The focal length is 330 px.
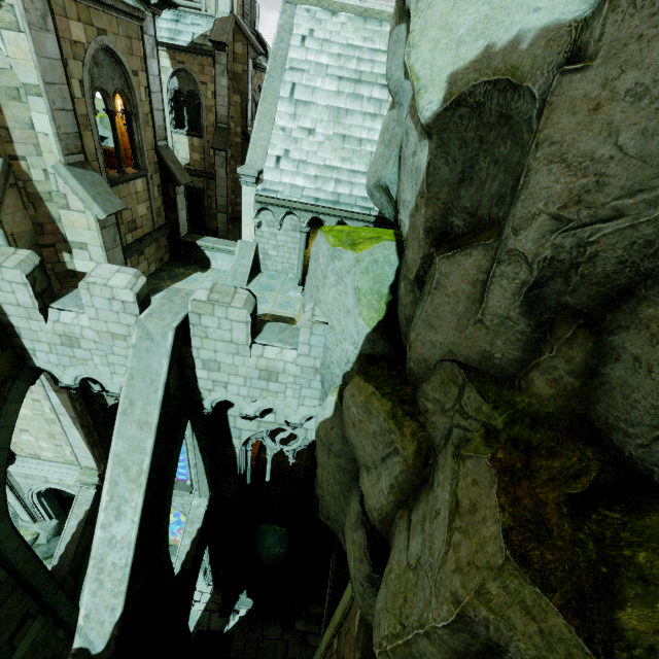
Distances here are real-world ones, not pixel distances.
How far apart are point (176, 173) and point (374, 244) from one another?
9.09 meters

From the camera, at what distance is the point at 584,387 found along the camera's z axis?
344 cm

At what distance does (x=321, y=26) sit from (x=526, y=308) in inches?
586

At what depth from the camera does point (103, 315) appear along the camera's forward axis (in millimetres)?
7355

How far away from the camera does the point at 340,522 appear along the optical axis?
866 centimetres

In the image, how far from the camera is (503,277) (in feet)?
12.2

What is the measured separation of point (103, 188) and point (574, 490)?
10.9 metres

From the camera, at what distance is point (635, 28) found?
243 cm

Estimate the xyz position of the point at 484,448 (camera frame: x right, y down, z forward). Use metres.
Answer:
(1.71, 1.31, 3.63)

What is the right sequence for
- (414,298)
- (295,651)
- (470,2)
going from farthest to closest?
(295,651), (414,298), (470,2)

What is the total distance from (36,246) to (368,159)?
10461 millimetres

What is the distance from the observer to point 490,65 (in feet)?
11.0

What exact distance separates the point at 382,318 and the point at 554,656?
4621mm

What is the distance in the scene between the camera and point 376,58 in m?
12.7

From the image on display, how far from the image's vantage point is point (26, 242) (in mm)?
7930

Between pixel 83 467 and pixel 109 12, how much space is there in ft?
46.4

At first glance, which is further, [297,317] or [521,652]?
[297,317]

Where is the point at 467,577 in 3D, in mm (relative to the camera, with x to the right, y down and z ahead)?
(1286, 2299, 3059)

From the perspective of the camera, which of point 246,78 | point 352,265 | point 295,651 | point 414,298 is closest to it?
point 414,298

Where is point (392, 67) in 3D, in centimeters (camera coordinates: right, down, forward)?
(130, -539, 677)

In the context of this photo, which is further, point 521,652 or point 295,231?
point 295,231

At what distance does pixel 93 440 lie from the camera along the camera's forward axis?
11742 millimetres

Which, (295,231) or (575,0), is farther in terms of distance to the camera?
(295,231)
